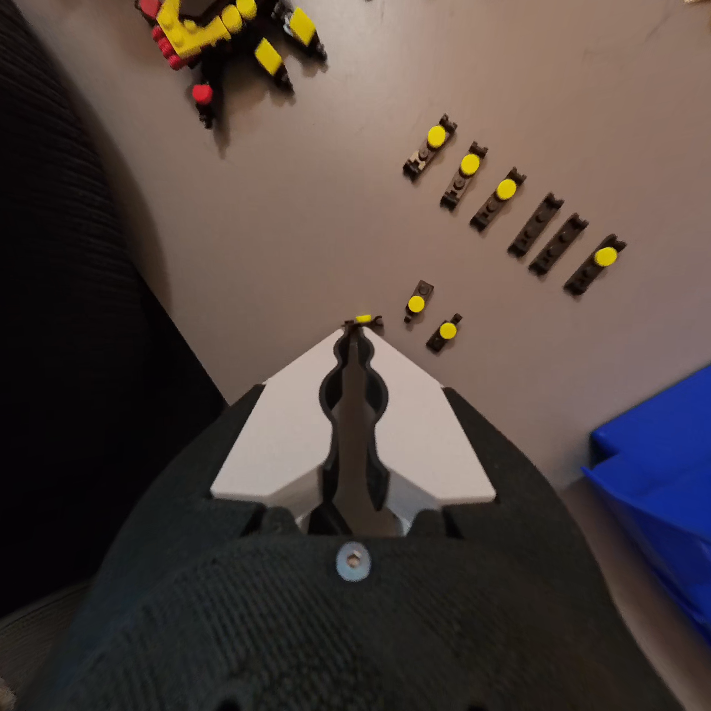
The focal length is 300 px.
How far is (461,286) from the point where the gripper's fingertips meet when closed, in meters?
0.06

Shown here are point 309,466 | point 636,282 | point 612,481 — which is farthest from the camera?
point 636,282

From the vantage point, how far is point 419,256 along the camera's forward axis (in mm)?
153

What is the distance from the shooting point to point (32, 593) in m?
0.15

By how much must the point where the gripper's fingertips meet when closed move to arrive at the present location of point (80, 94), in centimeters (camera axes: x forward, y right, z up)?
(0.6, -14.7, 12.5)

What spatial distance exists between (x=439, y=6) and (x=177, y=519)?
0.22 meters

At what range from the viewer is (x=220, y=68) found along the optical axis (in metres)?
0.15

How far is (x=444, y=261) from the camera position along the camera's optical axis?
0.15 meters

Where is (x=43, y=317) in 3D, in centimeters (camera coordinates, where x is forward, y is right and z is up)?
(12.6, -13.2, 1.6)

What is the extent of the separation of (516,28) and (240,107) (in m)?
0.13

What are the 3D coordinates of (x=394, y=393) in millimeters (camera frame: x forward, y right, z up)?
(92, 12, -12)

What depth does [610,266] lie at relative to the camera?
0.468 feet

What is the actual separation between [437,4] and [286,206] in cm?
11.0

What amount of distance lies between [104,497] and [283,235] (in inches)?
6.73

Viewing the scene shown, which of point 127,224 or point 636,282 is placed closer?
point 636,282

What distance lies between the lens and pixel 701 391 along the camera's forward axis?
0.433 feet

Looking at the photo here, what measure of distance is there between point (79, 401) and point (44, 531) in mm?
64

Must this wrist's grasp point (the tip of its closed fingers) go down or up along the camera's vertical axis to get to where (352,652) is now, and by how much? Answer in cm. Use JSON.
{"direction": "down", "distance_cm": 5.5}

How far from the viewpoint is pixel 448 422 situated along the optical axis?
8.2 centimetres

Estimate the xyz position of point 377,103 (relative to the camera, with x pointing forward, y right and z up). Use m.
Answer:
(0.143, 0.010, 0.121)

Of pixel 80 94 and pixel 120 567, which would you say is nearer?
pixel 120 567

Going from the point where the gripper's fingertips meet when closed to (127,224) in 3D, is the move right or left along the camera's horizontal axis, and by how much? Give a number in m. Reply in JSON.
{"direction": "left", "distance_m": 0.129}

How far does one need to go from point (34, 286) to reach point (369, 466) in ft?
0.50

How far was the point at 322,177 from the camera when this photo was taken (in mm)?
152

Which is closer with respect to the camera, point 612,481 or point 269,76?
point 612,481

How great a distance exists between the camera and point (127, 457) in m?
0.17

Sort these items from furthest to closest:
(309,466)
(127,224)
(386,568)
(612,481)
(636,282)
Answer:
(127,224) → (636,282) → (612,481) → (309,466) → (386,568)
